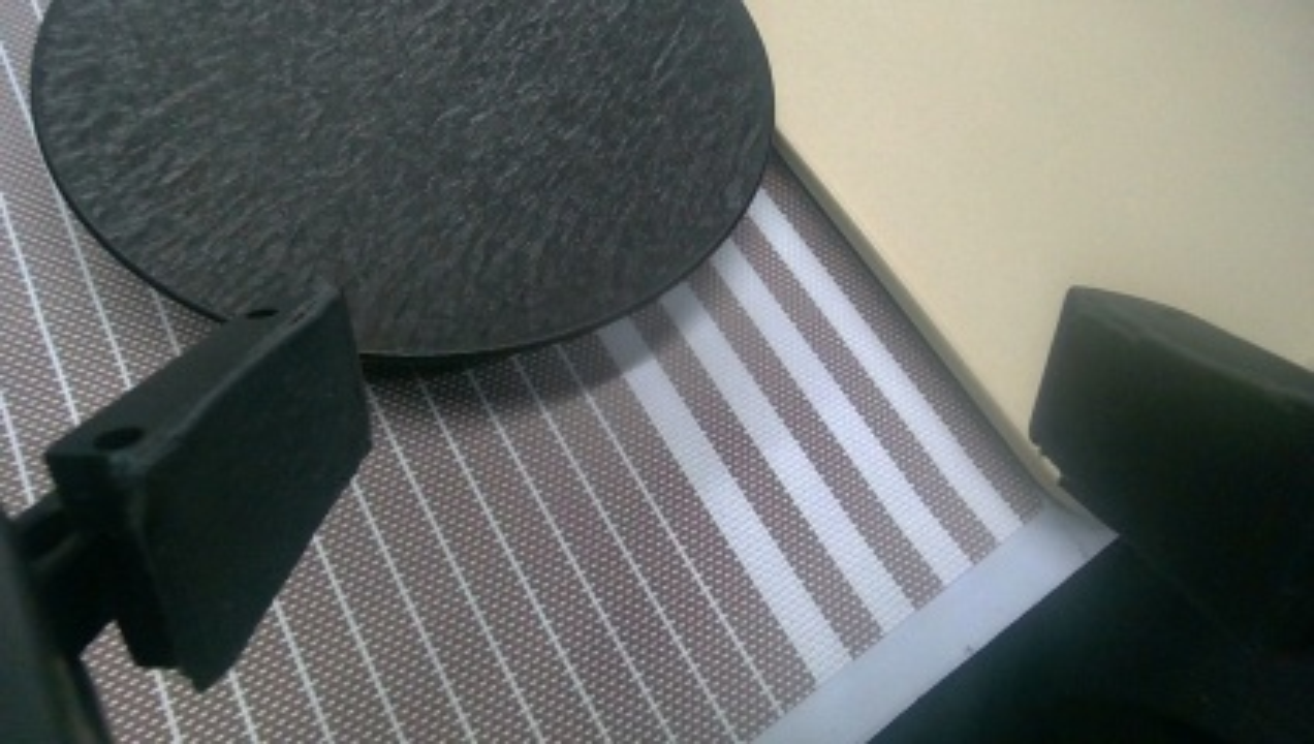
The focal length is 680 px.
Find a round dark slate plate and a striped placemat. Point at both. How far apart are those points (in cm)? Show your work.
Round dark slate plate: pixel (410, 165), depth ≈ 19.6 cm
Striped placemat: pixel (621, 571), depth ≈ 16.9 cm
Difference in the image plane ≈ 12.7 cm
Depth difference = 19.6 - 16.9 = 2.7 cm
Straight-line distance = √(difference in the image plane² + depth difference²) = √(12.7² + 2.7²) = 13.0 cm
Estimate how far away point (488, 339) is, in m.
0.165
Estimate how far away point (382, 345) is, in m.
0.161
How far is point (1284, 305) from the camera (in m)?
0.243
